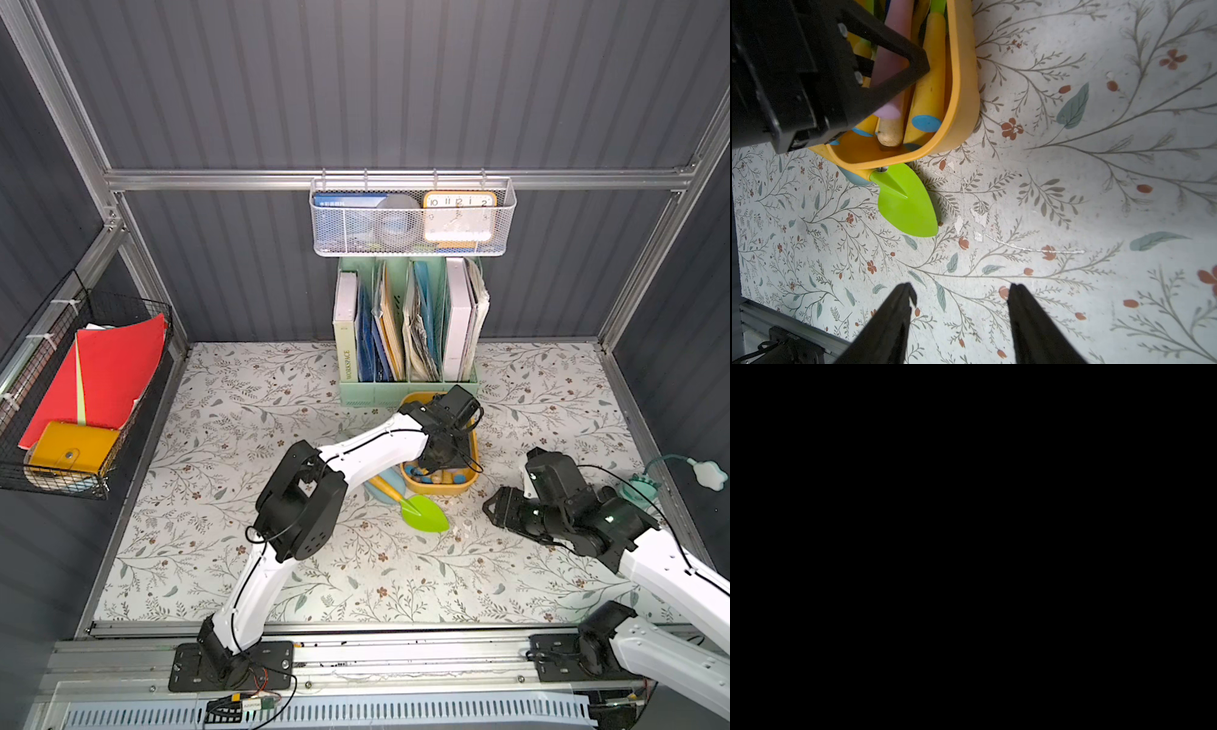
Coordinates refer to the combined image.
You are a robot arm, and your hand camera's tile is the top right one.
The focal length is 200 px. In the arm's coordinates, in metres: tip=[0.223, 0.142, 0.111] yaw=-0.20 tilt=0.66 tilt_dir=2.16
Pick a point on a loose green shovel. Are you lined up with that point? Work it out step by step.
Loose green shovel: at (906, 205)
Where the gripper would land if lowered straight down: (1018, 236)
Offset right in the image ≈ -0.132 m
Offset up in the image ≈ 0.017 m
Image right, in the arm's axes = (cos(yaw), sin(yaw)) = (cos(-0.20), sin(-0.20)) = (0.980, -0.199)
Image up, in the arm's axes = (-sin(yaw), cos(yaw)) = (0.199, 0.980)
Move = offset right · image right + offset up · image up = -0.132 · (0.980, -0.199) + 0.017 · (0.199, 0.980) = (-0.126, 0.043) m
Goal = tip + move = (0.223, 0.142) + (-0.126, 0.043) = (0.097, 0.185) m
Distance to move = √((-0.126)² + 0.043²) = 0.133 m
Lined up (within 0.02 m)? 0.133 ≥ 0.02, so no
